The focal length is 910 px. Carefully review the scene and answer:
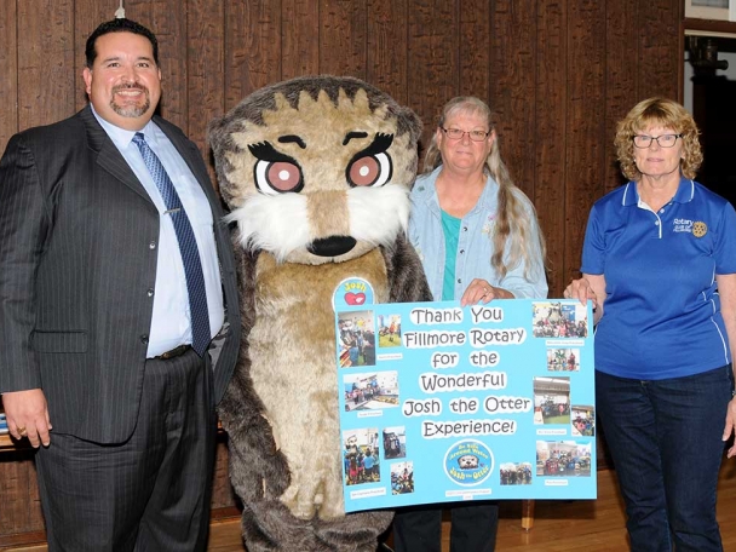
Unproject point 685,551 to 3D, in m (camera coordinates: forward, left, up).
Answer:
(2.48, -0.87, -0.75)

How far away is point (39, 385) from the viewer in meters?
2.14

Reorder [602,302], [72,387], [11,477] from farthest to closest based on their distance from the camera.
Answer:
[11,477] > [602,302] > [72,387]

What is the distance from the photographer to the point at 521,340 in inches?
96.8

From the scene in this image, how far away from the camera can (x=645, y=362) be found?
8.05ft

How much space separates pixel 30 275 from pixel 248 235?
572mm

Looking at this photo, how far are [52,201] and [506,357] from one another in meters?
1.23

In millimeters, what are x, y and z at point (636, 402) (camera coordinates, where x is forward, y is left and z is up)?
(2499, -738, -348)

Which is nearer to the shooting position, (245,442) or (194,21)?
(245,442)

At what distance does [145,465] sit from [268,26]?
182cm

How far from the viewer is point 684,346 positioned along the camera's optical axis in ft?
7.97

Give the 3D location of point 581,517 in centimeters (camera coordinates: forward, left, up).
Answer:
(367, -86, -98)

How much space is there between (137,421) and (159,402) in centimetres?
7

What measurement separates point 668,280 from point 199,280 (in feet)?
4.05

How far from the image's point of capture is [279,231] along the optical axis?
93.2 inches

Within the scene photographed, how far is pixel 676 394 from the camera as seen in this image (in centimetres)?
243

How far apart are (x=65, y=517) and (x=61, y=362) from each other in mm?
384

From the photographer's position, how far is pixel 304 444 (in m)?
2.48

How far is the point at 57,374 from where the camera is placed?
85.4 inches

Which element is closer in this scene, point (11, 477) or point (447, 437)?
point (447, 437)

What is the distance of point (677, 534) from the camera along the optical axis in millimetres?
2501

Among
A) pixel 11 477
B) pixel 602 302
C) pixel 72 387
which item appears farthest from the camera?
pixel 11 477
